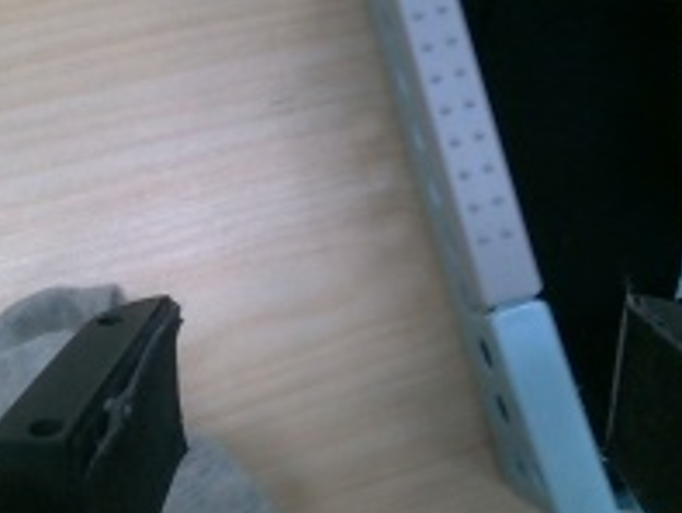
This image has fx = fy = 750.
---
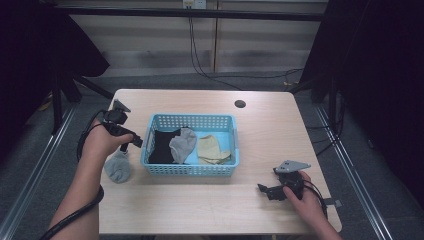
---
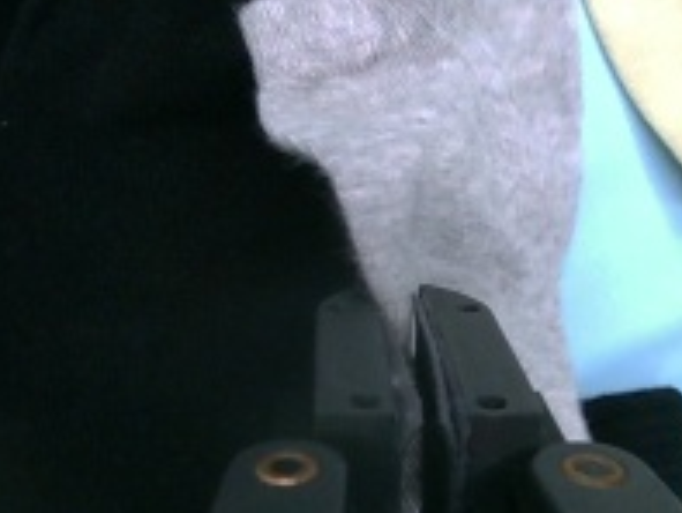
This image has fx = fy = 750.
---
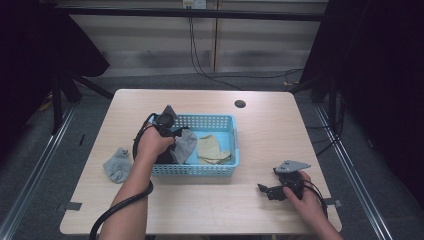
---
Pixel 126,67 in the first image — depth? 21.3 cm or so.
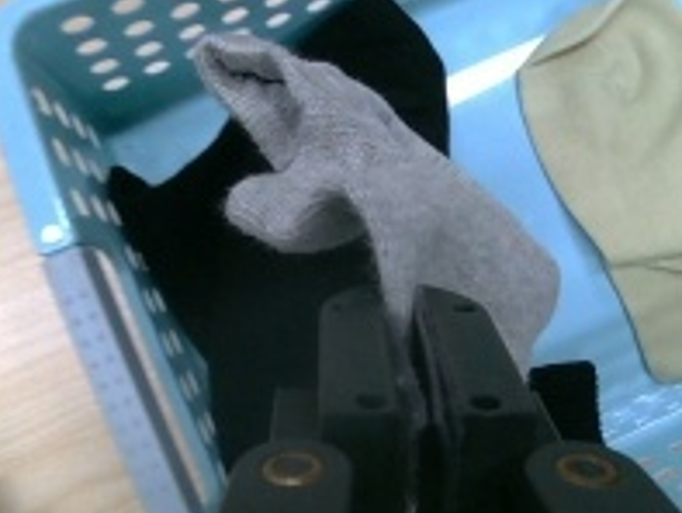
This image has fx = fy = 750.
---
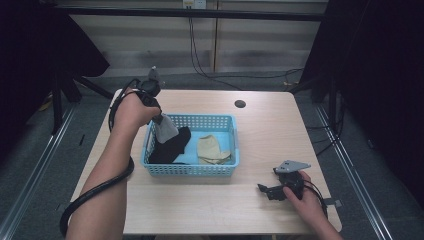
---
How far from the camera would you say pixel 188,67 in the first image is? It's roughly 21.5 cm from the lens.
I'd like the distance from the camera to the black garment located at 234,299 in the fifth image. Somewhere near 26.0 cm.
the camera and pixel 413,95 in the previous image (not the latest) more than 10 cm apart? Yes
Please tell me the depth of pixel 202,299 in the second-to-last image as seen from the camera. 26.0 cm or so.
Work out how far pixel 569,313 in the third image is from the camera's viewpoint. I'd estimate 16.1 cm.
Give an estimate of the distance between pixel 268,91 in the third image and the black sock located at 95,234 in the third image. About 3.9 cm, straight-line.
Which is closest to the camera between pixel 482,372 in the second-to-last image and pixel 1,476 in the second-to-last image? The nearer one is pixel 482,372 in the second-to-last image.
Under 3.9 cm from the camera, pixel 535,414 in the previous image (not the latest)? No
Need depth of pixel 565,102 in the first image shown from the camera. Somewhere near 21.3 cm.
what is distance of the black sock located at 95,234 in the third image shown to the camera Estimated at 13.0 cm.
